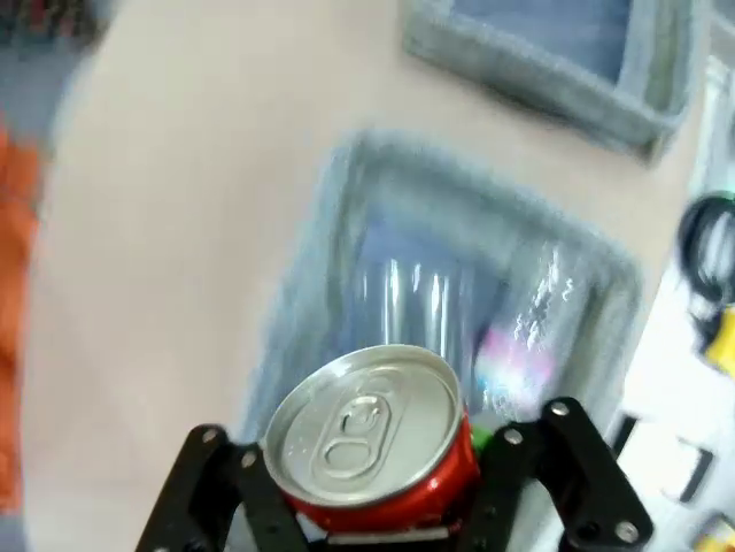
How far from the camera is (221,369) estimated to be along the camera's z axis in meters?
0.342

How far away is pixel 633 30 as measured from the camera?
0.949ft

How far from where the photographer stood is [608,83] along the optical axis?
298 millimetres

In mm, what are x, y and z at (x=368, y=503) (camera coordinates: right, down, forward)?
(0, 46, 80)

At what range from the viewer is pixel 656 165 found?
30.4 cm

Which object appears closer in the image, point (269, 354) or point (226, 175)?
point (269, 354)

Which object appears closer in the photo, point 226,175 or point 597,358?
point 597,358

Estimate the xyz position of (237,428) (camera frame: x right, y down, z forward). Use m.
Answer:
(-0.117, 0.130, 0.343)

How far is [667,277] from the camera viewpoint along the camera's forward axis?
0.439 metres

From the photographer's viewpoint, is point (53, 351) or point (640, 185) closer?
point (640, 185)

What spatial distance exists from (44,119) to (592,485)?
1827 mm

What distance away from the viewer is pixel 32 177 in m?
0.452

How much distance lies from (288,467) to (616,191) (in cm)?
34.0

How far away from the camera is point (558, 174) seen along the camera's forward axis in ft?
1.027

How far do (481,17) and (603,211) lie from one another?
0.197 m

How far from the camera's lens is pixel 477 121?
0.315 meters

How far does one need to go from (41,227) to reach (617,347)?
544mm

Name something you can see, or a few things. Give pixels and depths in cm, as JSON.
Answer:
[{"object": "crushed shiny red can", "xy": [365, 429], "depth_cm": 9.7}]
